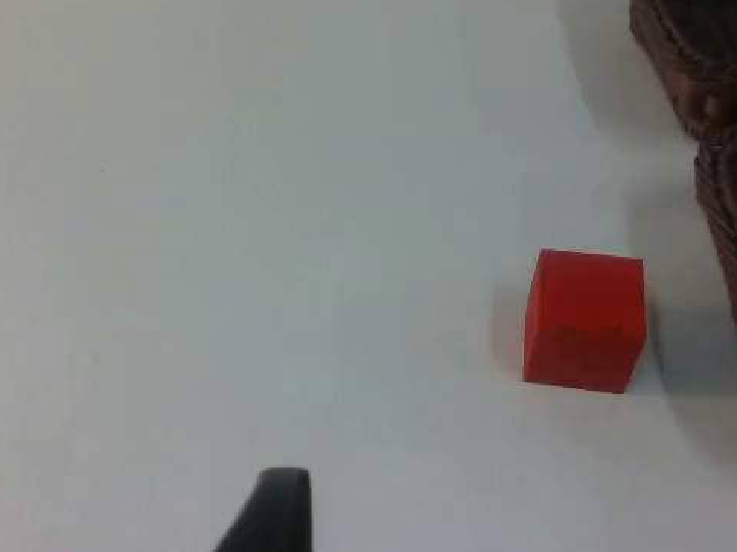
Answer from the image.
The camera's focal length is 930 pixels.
Input: depth from camera for pixel (355, 99)
(in inches) Digits only.
Output: 24.2
Input: I need to know if the red cube @ (585, 320) is closer than 30 in to the camera. Answer yes or no.
Output: yes
Input: What's the distance from my viewpoint to pixel (513, 11) in inches? Digits only.
Output: 26.8
Input: Depth estimate for pixel (390, 548), please. (in inches) Digits only.
Output: 16.2
Input: Estimate the real-world distance between the red cube @ (585, 320) and pixel (492, 460). (in inches) Digits only.
Output: 3.1
Input: Depth to pixel (492, 460), please. (in inches) Digits only.
Output: 17.4
Input: Find the distance between pixel (261, 539) and pixel (637, 383). (in inches) Digits only.
Output: 15.9
